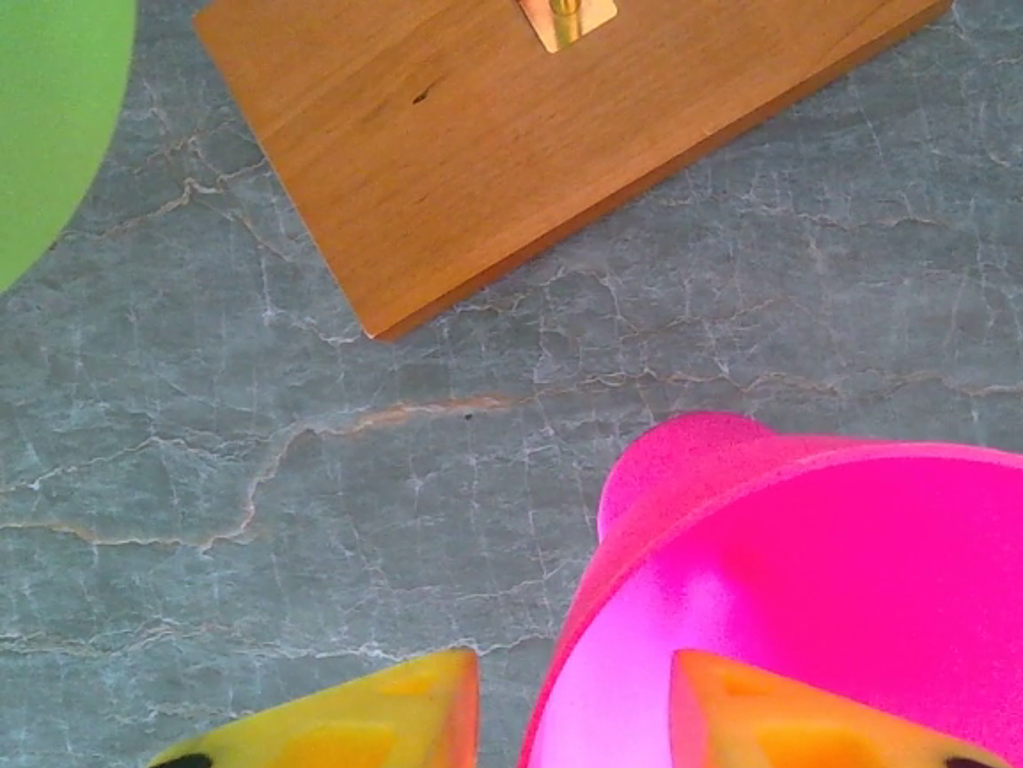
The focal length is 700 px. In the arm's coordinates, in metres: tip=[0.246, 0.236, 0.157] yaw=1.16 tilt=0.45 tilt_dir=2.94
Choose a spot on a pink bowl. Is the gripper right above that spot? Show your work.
Pink bowl: pixel (947, 586)
Spot straight below the gripper: (619, 516)
Error right in the image: about 0.063 m
Error up in the image: about 0.006 m, ignoring height (the point only appears below the landing spot because of the viewpoint)
Image right, in the arm's axes = (cos(yaw), sin(yaw)) = (cos(1.16), sin(1.16)) = (0.399, 0.917)
Image up, in the arm's axes = (-sin(yaw), cos(yaw)) = (-0.917, 0.399)
Move = error right * image right + error up * image up = 0.063 * (0.399, 0.917) + 0.006 * (-0.917, 0.399) = (0.020, 0.060) m
Target = tip + move = (0.246, 0.236) + (0.020, 0.060) = (0.266, 0.296) m
Distance to move = sqrt(0.020^2 + 0.060^2) = 0.063 m
Lined up (within 0.02 m)? 0.063 >= 0.02, so no
